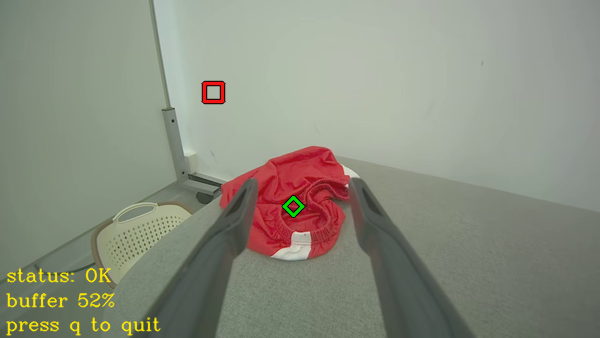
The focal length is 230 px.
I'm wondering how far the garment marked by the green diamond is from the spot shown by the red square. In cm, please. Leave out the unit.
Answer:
71.3
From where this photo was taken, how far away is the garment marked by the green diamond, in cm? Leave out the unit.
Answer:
32.9
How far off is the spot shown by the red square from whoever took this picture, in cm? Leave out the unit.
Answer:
85.2
